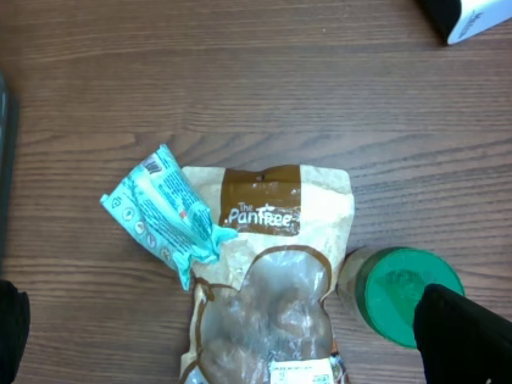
(1) If a robot told to pick up whichever of the snack pouch @ [262, 339] or the mint-green packet @ [154, 205] is on the left grabbed the wrong one, which did it grab?
Solution: The snack pouch
(2) Which way, right or left in the camera's view, would the snack pouch @ [262, 339] move if kicked on the side turned away from the mint-green packet @ [154, 205]?
Solution: Left
(3) Which has less clearance from the photo's top edge, the mint-green packet @ [154, 205] or the ribbed green lid @ [400, 268]?
Solution: The mint-green packet
